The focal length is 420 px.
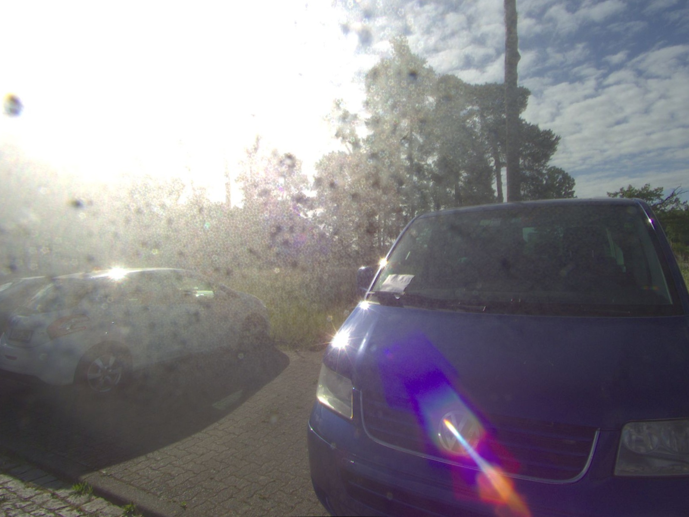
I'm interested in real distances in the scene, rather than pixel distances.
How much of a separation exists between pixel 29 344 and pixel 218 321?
7.73 ft

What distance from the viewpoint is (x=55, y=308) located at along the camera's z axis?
482 centimetres

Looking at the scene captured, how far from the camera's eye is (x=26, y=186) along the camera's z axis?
64.2 feet

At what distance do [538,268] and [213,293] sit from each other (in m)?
4.65

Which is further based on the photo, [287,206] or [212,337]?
[287,206]

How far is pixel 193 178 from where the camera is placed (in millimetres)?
49794

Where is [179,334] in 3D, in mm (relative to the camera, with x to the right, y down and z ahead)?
(-2298, 1019, 5816)

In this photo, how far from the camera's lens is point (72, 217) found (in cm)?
2254

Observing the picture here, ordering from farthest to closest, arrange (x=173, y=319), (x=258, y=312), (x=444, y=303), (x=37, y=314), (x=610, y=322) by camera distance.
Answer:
(x=258, y=312) → (x=173, y=319) → (x=37, y=314) → (x=444, y=303) → (x=610, y=322)

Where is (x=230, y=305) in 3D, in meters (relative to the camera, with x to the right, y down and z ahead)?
(-1.83, 0.71, 6.68)

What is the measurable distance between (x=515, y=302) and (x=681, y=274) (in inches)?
30.7

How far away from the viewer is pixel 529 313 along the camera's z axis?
82.4 inches

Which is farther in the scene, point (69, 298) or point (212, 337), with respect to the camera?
point (212, 337)

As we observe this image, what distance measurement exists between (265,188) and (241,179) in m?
5.24

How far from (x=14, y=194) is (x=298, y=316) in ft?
62.1

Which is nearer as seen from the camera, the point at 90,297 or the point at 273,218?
the point at 90,297

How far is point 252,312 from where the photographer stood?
7.08 meters

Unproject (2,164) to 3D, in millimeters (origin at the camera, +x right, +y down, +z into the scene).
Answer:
(-16987, -4466, 20724)

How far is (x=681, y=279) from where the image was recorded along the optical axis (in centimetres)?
210

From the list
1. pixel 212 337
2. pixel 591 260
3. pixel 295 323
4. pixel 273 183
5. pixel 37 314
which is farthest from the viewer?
pixel 273 183

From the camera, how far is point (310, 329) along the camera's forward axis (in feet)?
26.2

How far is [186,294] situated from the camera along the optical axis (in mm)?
6029

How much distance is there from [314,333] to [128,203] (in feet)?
110
